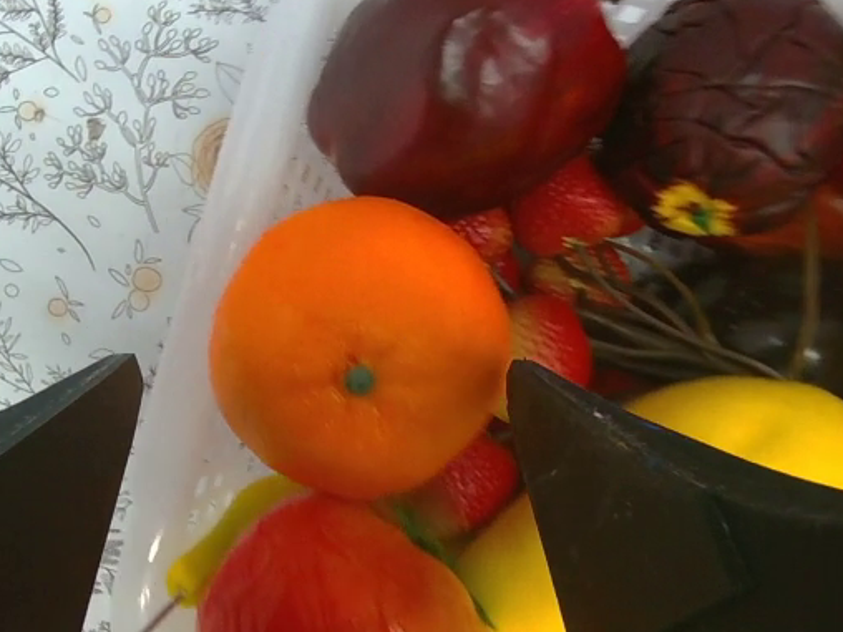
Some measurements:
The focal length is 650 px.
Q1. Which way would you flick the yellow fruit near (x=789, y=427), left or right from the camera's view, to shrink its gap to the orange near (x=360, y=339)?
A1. Left

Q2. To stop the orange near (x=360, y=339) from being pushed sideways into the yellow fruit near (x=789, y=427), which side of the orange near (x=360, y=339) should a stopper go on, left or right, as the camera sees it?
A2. Right

